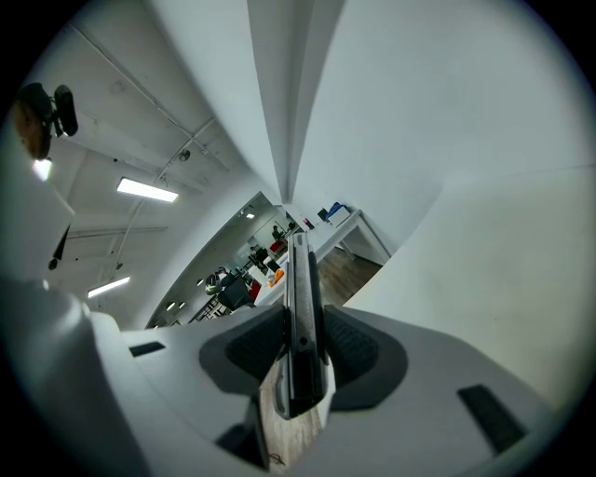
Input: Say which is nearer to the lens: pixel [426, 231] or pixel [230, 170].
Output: pixel [426, 231]
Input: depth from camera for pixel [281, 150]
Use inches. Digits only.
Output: 41.1
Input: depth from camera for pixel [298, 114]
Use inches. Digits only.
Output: 24.5
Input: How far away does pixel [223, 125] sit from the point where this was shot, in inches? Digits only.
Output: 60.4
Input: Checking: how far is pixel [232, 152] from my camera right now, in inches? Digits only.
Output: 109.1
